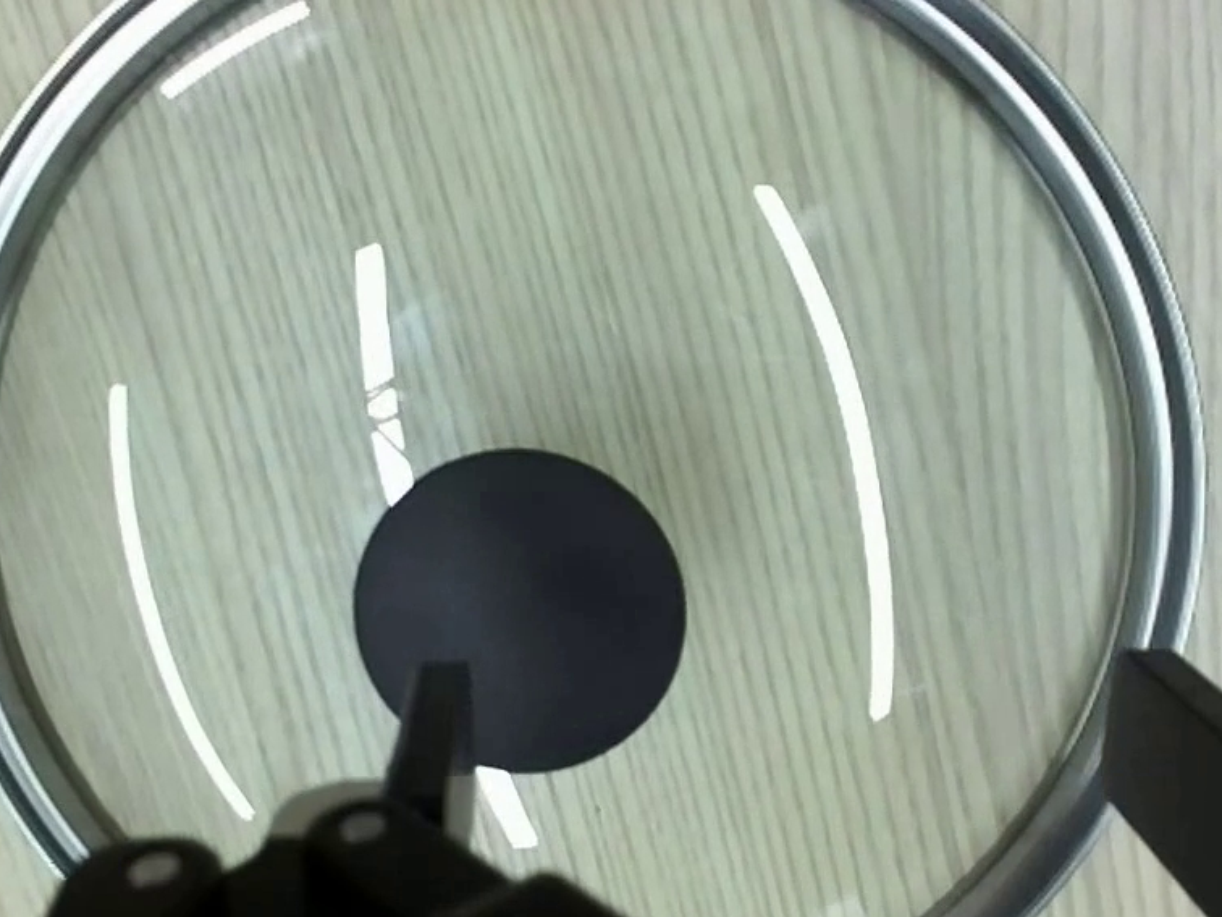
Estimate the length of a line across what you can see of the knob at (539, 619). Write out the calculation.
True size: about 5.8 cm
Endpoints: (381, 516), (663, 699)
Apparent size = sqrt((663 - 381)^2 + (699 - 516)^2) = 336 px
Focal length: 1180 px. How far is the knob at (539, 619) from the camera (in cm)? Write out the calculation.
Depth = focal length * true size / apparent size = 1180 * 5.8 / 336 = 20.4 cm
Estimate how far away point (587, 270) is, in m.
0.26
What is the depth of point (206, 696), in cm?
28.2
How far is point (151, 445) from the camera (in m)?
0.27
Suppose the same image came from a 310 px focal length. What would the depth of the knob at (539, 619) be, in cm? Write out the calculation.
Depth = focal length * true size / apparent size = 310 * 5.8 / 336 = 5.4 cm
